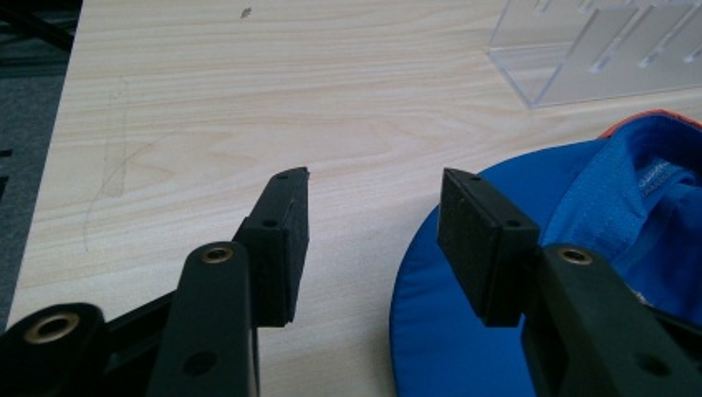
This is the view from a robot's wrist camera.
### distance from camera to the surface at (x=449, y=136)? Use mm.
217 mm

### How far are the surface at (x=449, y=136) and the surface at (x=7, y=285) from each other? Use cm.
80.0 cm

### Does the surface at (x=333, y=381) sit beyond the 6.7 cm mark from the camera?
yes

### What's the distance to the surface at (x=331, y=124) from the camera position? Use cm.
21.3 cm

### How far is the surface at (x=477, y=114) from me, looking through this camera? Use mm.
230 mm

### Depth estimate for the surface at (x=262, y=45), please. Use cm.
24.8 cm

